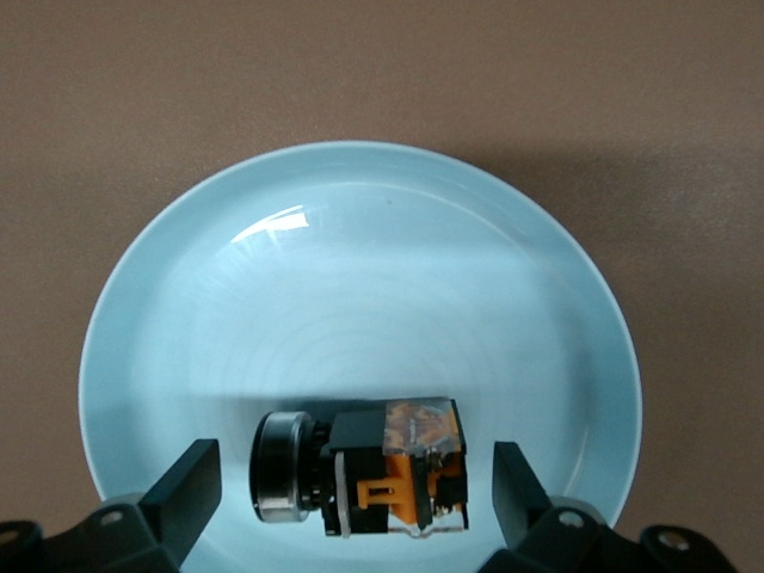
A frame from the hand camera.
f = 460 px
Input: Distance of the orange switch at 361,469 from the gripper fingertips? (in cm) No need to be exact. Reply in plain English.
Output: Straight-line range from the fingertips to the orange switch at 361,469: 3 centimetres.
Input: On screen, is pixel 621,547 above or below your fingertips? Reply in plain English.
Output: Pixel 621,547 appears below the fingertips in the image.
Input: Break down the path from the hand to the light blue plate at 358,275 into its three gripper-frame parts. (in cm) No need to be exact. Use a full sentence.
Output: I can touch the light blue plate at 358,275 with my fingertips by moving 0 centimetres right, 7 centimetres up and 0 centimetres back.
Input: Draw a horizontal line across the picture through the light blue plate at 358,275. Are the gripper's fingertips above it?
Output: No.
